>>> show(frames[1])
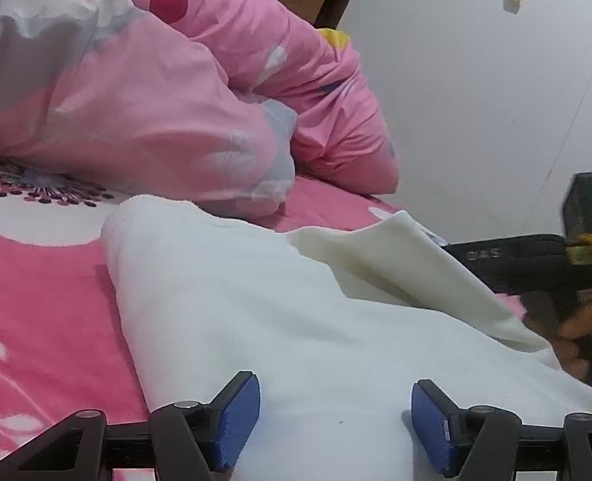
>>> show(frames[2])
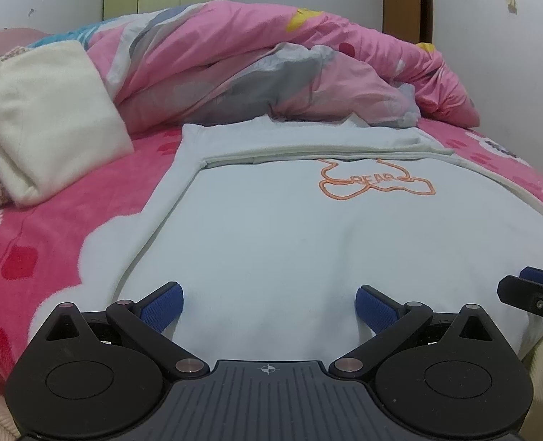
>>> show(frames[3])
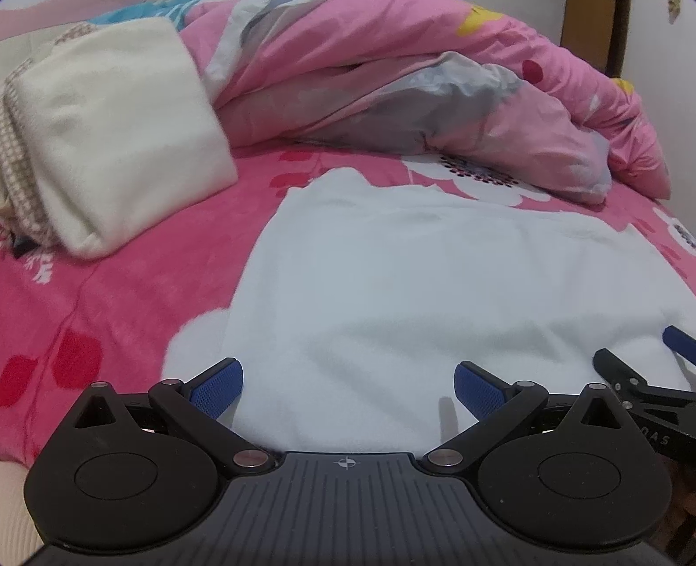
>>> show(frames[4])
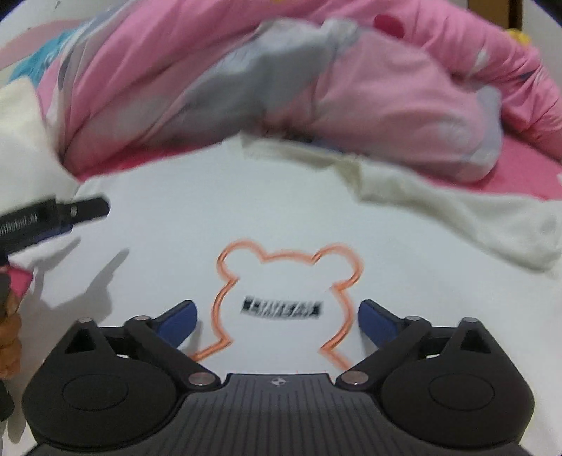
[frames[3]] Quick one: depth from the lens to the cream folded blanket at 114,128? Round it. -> Close to 23 cm.
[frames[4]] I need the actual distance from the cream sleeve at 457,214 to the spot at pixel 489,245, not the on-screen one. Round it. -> Close to 4 cm.
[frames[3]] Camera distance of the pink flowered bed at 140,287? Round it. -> That's 21 cm.
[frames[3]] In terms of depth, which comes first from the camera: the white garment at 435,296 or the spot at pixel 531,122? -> The white garment at 435,296 sits closer.
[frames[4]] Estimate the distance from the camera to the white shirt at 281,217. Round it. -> Roughly 21 cm from the viewpoint.
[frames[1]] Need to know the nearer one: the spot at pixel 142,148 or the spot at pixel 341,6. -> It's the spot at pixel 142,148.
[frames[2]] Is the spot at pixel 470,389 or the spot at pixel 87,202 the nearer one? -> Looks like the spot at pixel 470,389.
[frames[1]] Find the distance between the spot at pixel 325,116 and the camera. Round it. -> Approximately 75 cm.
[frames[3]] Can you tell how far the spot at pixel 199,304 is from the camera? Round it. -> Close to 20 cm.
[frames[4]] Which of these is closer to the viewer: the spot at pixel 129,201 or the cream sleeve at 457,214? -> It looks like the cream sleeve at 457,214 is nearer.
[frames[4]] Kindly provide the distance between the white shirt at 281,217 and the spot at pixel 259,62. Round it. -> Roughly 21 cm in a straight line.
